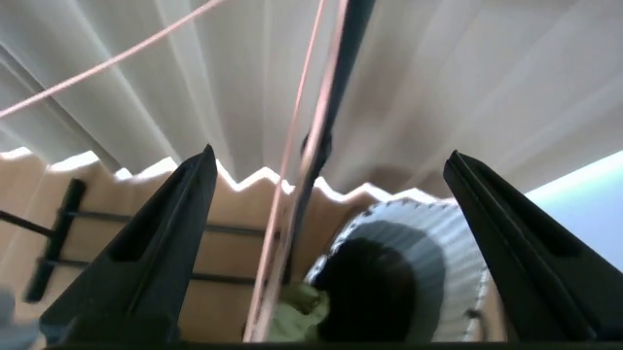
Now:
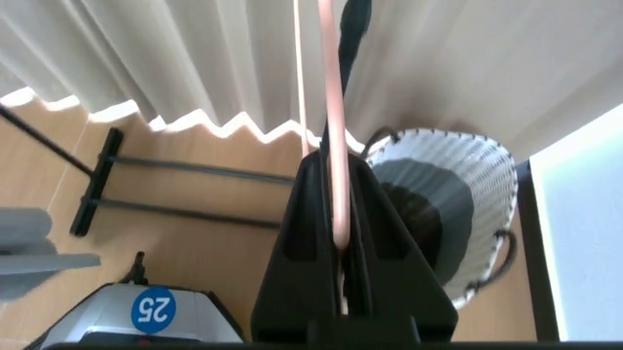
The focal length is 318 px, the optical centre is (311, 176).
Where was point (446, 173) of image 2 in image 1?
[419, 233]
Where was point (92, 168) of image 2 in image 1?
[50, 225]
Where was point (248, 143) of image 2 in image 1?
[220, 192]
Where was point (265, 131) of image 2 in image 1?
[237, 180]
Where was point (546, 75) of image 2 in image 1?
[513, 138]
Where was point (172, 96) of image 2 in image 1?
[138, 148]
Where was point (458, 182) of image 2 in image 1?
[431, 242]
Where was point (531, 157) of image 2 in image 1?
hidden
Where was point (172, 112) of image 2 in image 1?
[138, 162]
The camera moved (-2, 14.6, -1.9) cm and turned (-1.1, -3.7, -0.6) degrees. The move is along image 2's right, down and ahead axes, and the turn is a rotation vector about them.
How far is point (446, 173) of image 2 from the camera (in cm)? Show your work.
Same point in image 1: (419, 233)
Lens distortion: small
With the camera's turn undone = (419, 233) rotated by (1.1, 3.7, 0.6) degrees = (441, 229)
Shift in y = 229 - 173 = 56 px
Pixels from centre = 229 - 176 = 53 px
Depth = (focal length × move down - pixels from centre × move ahead) / shift = (318 × 14.6 - 53 × (-1.9)) / 56 = (4642.8 - (-100.7)) / 56 = 4743.5 / 56 = 84.7 cm
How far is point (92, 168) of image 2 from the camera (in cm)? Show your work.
Same point in image 1: (50, 225)
Lens distortion: too large to triangulate
Depth by eye ≈ 101.5 cm
